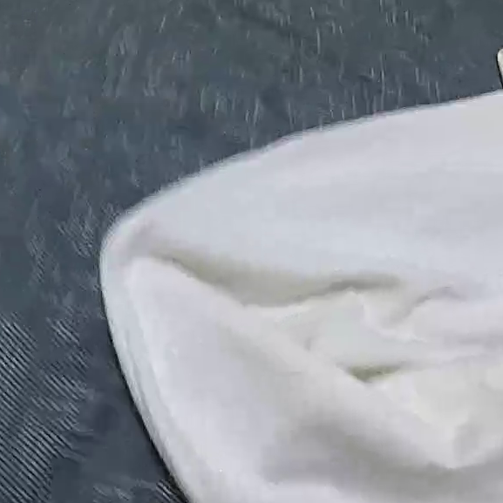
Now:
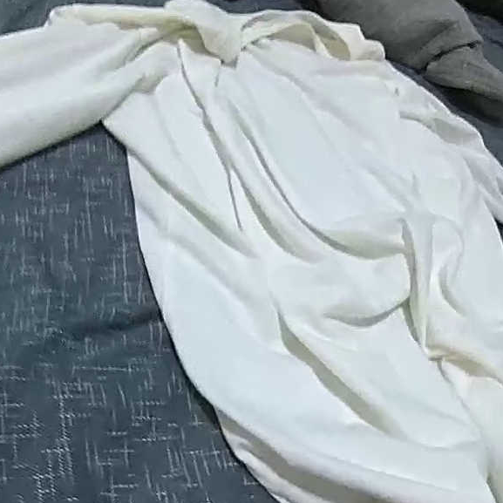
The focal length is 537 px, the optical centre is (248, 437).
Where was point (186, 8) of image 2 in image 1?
out of view
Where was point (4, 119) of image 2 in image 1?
out of view
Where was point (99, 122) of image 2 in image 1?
out of view
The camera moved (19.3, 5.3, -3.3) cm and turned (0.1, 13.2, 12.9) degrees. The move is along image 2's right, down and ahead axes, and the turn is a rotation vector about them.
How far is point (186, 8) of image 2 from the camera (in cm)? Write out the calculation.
Match in image 1: out of view, so can't triangulate
Estimated depth ≈ 34.1 cm
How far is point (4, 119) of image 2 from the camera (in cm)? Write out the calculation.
Match in image 1: out of view, so can't triangulate
Estimated depth ≈ 24.7 cm
